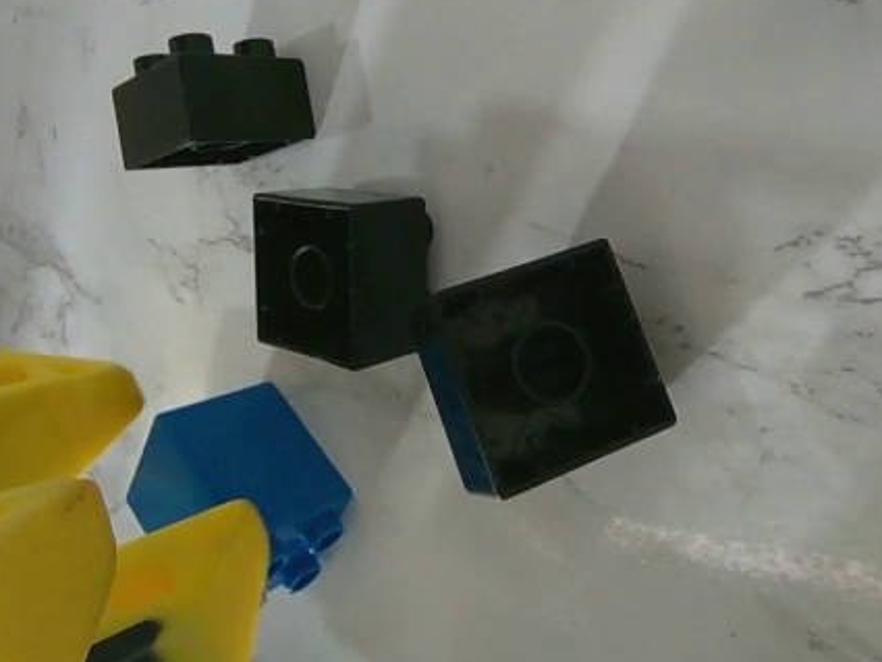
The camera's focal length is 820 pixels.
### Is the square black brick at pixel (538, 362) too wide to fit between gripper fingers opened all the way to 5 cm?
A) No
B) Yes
A

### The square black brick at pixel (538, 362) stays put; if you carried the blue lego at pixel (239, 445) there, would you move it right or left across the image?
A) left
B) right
B

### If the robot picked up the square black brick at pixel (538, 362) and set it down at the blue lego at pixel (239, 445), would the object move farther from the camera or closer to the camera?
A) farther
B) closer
A

